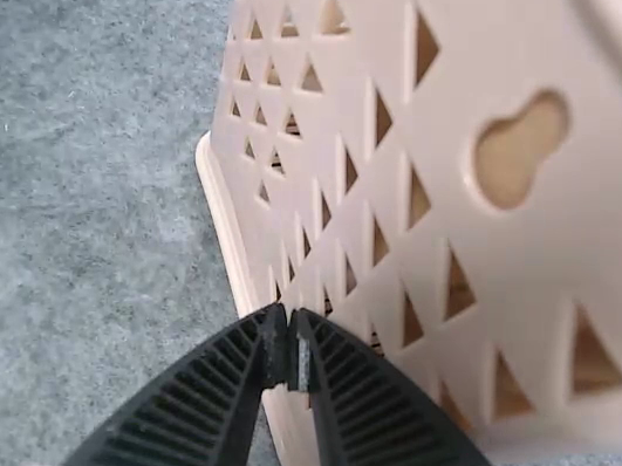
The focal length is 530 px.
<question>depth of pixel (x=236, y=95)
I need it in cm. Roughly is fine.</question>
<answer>about 17 centimetres</answer>
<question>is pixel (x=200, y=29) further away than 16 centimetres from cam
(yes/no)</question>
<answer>yes</answer>
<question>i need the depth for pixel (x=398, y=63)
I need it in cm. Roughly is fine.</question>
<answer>about 9 centimetres</answer>
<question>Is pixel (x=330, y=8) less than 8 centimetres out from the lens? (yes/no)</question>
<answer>no</answer>
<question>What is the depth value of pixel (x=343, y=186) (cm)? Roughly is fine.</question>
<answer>about 11 centimetres</answer>
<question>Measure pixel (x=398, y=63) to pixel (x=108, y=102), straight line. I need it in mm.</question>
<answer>about 156 millimetres</answer>
